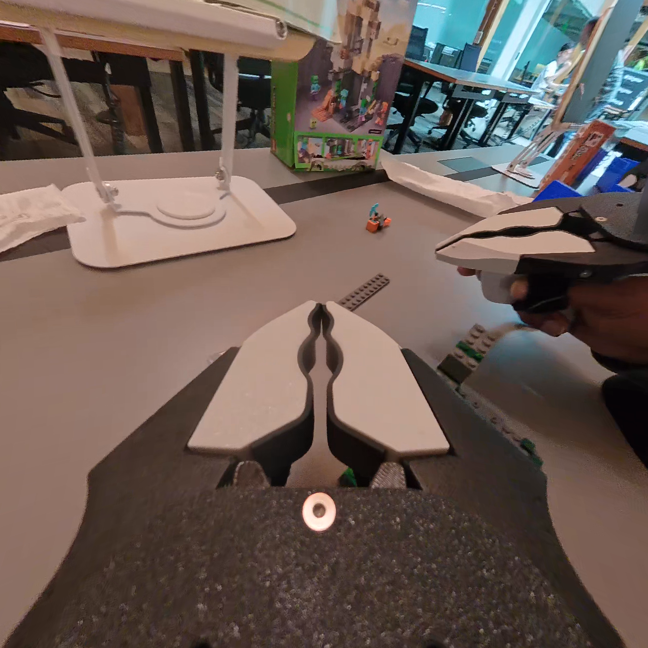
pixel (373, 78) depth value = 0.44 m
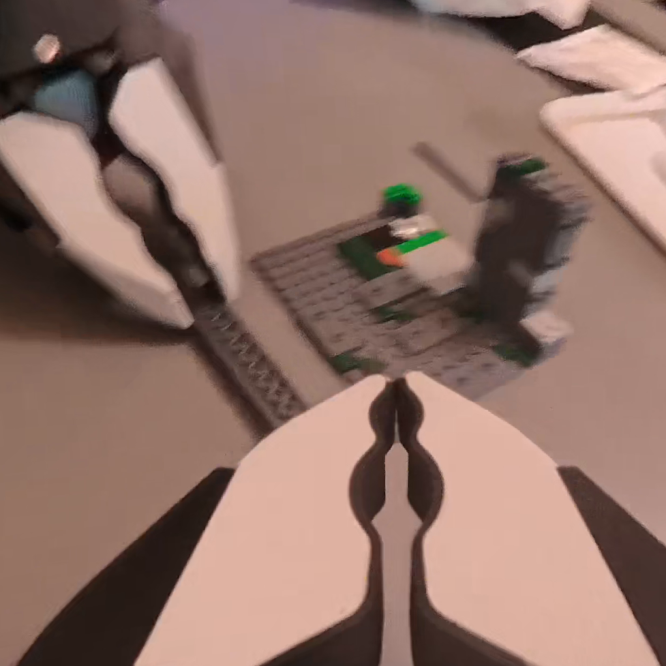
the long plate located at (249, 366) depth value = 0.24 m
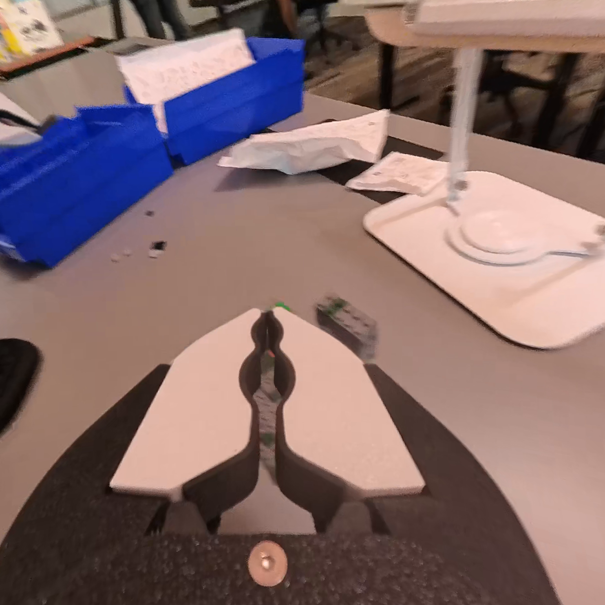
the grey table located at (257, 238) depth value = 0.40 m
